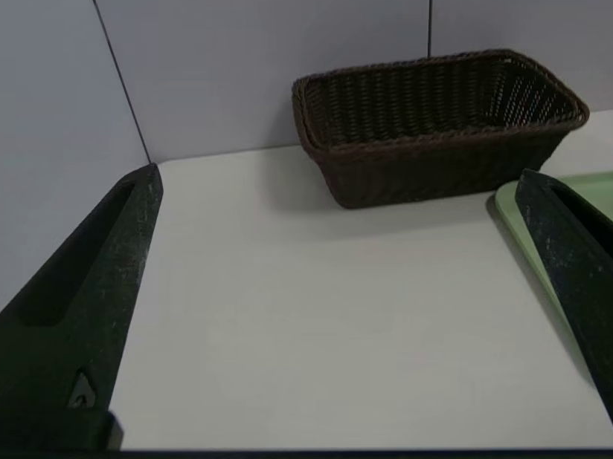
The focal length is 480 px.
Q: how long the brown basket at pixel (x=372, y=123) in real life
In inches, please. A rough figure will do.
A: 11 inches, roughly.
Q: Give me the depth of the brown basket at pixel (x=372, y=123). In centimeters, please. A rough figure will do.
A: Somewhere near 64 centimeters.
